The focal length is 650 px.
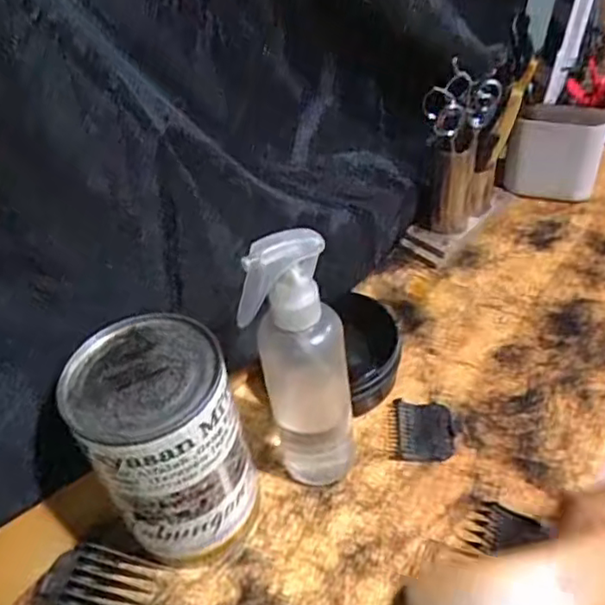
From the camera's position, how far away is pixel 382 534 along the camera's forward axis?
16.23 inches

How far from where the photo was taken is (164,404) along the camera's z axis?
0.334m

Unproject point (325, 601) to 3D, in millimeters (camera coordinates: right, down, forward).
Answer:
(14, 178, 387)

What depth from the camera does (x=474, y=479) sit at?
43.4cm

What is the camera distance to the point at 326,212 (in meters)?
0.507

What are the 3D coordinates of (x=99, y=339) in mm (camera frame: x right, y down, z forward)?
(-113, 21, 364)

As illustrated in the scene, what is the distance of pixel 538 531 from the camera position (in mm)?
397

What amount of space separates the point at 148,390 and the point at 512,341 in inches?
12.00

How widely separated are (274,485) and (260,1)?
0.317m

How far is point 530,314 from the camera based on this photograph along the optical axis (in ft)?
1.758

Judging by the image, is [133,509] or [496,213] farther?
[496,213]

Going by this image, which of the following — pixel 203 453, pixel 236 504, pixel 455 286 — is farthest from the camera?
pixel 455 286

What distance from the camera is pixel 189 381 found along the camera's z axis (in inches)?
13.56

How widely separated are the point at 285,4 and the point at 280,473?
0.316m

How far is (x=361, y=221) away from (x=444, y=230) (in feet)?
0.345

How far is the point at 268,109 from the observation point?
0.439 m

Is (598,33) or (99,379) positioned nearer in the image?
(99,379)

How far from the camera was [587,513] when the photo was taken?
278 millimetres

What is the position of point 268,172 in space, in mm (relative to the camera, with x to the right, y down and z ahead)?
(-23, -90, 449)

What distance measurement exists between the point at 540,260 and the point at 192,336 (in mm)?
358

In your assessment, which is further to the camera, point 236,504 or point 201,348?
point 236,504

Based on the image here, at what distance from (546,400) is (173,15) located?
1.177 ft

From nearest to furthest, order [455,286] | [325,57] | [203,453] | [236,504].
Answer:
[203,453] < [236,504] < [325,57] < [455,286]
